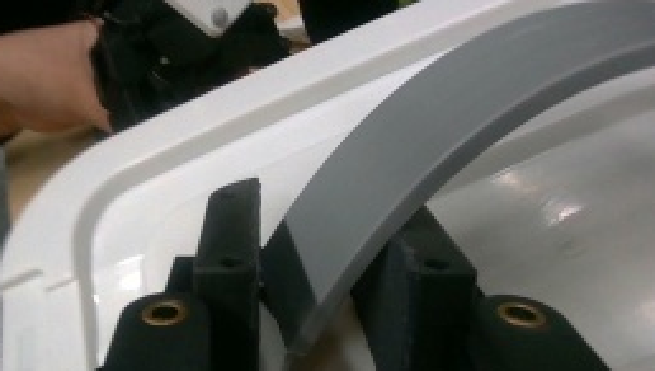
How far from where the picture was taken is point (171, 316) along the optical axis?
0.233ft

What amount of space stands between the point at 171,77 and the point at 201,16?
4.6 centimetres

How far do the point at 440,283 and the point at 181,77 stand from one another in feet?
0.661

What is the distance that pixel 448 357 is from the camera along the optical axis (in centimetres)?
7.8

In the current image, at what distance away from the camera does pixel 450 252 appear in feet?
0.260

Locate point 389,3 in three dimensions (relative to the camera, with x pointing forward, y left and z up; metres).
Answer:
(0.267, -0.028, 0.085)

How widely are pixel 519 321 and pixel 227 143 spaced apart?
0.129 meters

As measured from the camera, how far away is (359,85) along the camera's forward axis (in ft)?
0.619

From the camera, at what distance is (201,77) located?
0.254 meters

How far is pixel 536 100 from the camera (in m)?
0.084

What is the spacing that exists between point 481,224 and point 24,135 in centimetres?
33.8

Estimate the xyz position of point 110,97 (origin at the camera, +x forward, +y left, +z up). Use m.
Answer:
(0.248, 0.101, 0.041)

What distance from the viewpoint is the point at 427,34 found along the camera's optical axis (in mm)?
189

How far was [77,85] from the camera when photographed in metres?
0.264

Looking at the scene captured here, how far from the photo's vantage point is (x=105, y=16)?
243 mm

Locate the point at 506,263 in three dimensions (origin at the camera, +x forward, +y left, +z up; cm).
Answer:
(13.0, -4.0, -1.8)
